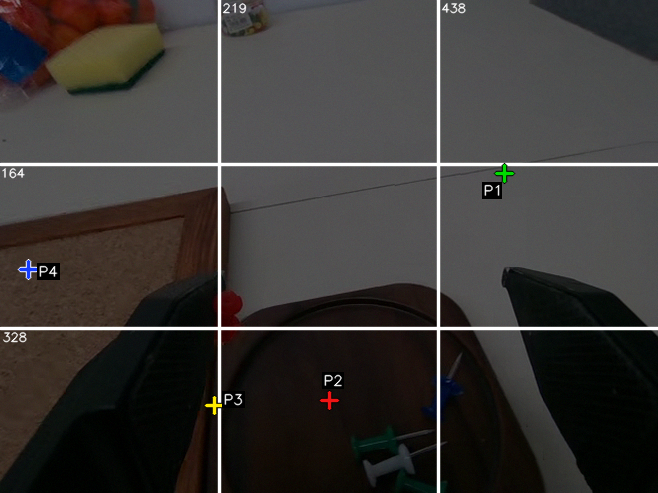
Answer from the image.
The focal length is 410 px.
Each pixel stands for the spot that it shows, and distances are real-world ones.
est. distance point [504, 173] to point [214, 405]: 7 inches
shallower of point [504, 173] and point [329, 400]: Point [329, 400]
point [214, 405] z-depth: 5 inches
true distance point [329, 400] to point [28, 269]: 6 inches
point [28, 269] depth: 8 inches
